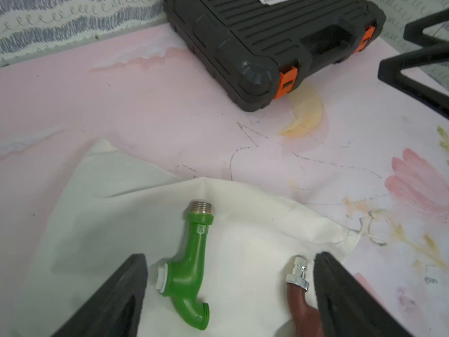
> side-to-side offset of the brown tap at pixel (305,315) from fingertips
Right: 7.8 centimetres.
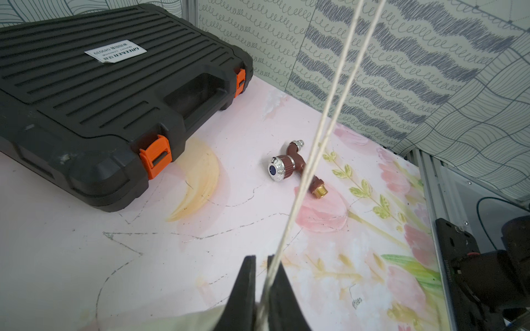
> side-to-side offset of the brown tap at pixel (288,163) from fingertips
Right: 4.3 centimetres.
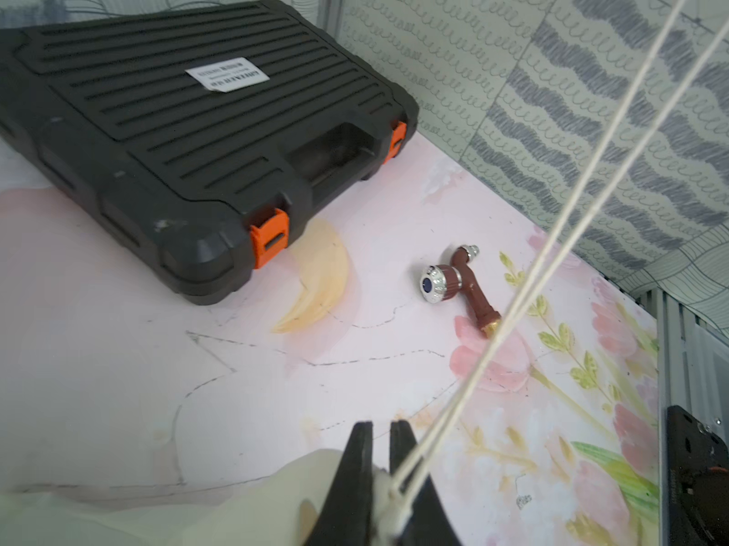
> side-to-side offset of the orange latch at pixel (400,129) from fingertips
Right: 2.6 centimetres.
